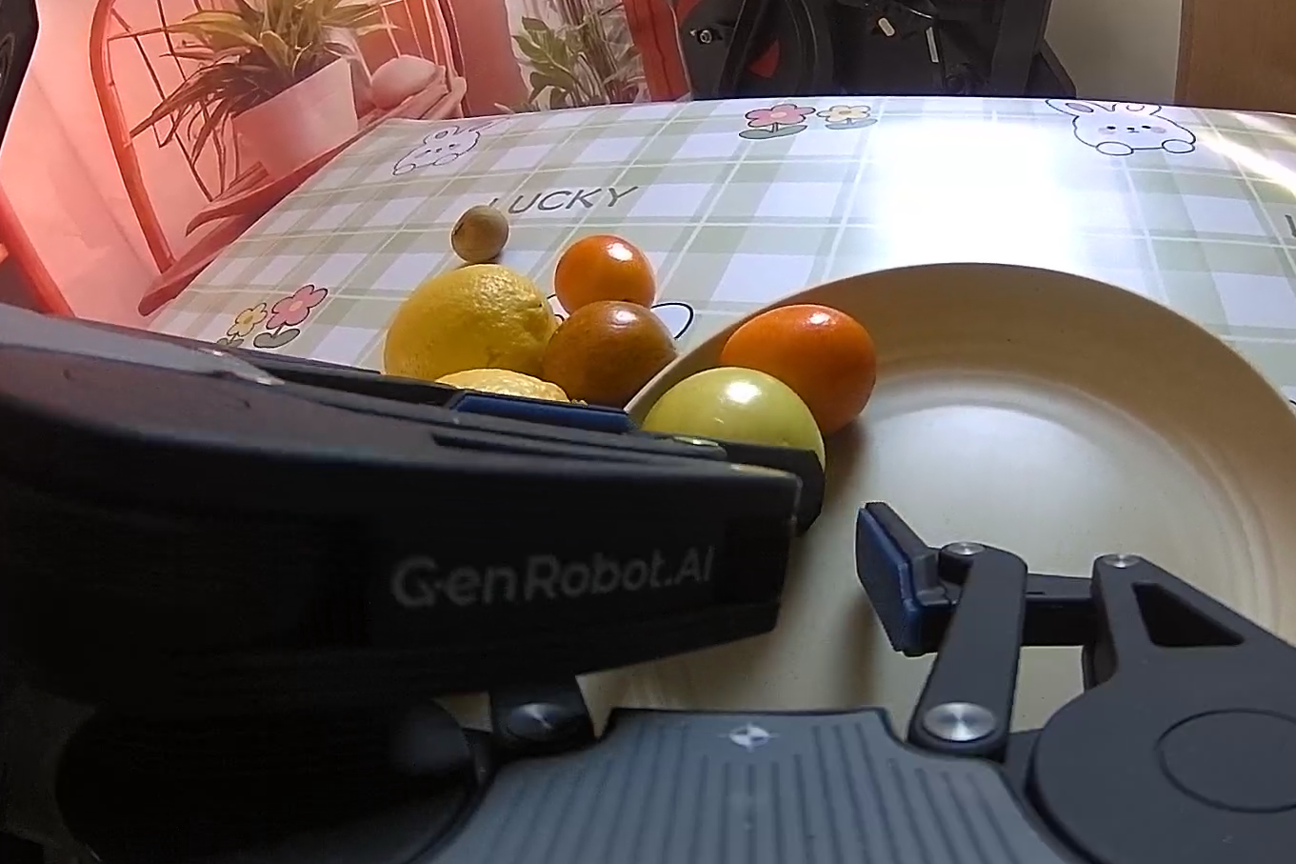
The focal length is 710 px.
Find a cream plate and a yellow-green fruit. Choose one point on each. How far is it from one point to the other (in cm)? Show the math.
Cream plate: pixel (1088, 401), depth ≈ 19.1 cm
Yellow-green fruit: pixel (736, 420), depth ≈ 16.0 cm
Offset in the image plane ≈ 10.2 cm
Depth offset = 19.1 - 16.0 = 3.1 cm
Straight-line distance = sqrt(offset in the image plane^2 + depth offset^2) = sqrt(10.2^2 + 3.1^2) = 10.7 cm
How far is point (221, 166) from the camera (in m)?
0.543
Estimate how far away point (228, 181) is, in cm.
55.5
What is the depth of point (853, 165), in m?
0.339
